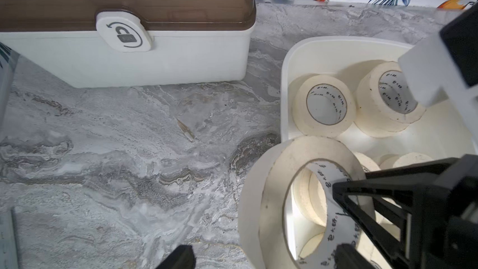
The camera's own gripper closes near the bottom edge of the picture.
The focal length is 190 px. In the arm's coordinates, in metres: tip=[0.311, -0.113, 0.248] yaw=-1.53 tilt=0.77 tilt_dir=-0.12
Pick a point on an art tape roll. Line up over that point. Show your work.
Art tape roll: pixel (314, 122)
Where the gripper would land: (259, 248)
Error right in the picture ≈ 0.121 m
Error up in the picture ≈ 0.162 m
Picture right, in the arm's axes = (cos(yaw), sin(yaw)) = (cos(-1.53), sin(-1.53)) = (0.041, -0.999)
Picture up, in the arm's axes = (-sin(yaw), cos(yaw)) = (0.999, 0.041)
Move = error right × picture right + error up × picture up = 0.121 × (0.041, -0.999) + 0.162 × (0.999, 0.041) = (0.167, -0.114) m
Goal = tip + move = (0.311, -0.113) + (0.167, -0.114) = (0.478, -0.227) m
Length of the move = √(0.167² + (-0.114)²) = 0.202 m
Already lined up (within 0.02 m)? 0.202 ≥ 0.02, so no
